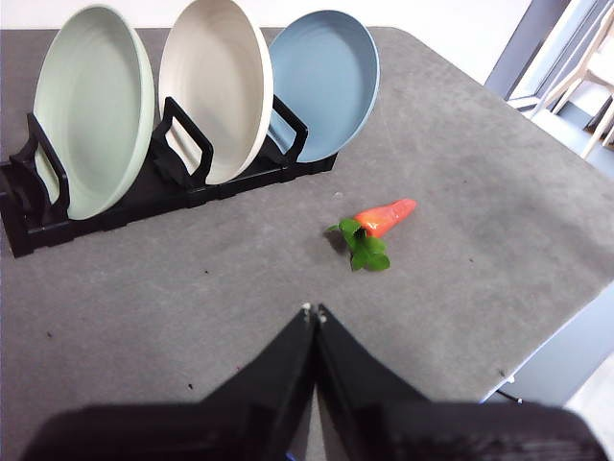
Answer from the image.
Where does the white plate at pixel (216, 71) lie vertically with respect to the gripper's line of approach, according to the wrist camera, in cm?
Up 6.8 cm.

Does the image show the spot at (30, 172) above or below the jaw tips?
Above.

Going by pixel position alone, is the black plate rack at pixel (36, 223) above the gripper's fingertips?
Yes.

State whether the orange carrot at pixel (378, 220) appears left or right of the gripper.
Right.

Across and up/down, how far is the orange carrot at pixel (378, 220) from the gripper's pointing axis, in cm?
Right 8.0 cm, down 10.5 cm.

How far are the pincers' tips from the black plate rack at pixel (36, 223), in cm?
38.8 cm.

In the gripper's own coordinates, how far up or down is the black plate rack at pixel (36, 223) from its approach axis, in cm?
Down 6.7 cm.

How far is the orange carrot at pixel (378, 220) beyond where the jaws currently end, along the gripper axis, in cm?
39.7 cm.

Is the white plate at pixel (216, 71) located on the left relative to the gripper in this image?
Yes.

